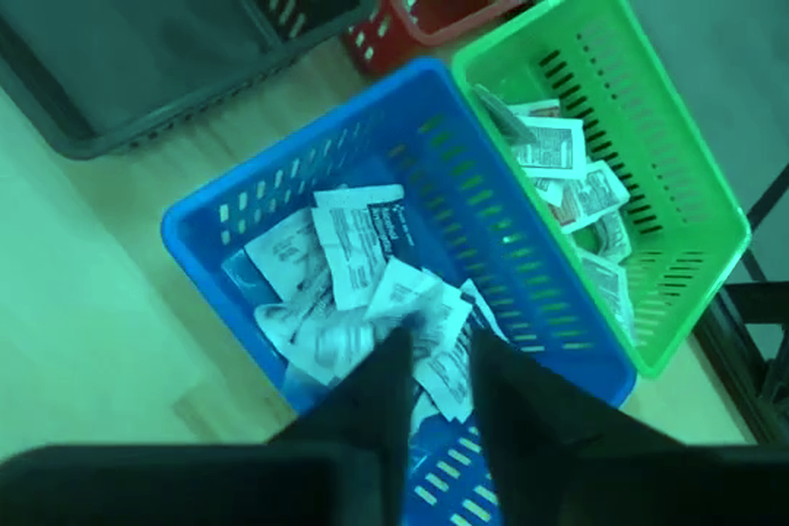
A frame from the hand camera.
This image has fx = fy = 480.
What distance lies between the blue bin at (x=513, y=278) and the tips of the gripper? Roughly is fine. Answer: 10 centimeters in a straight line.
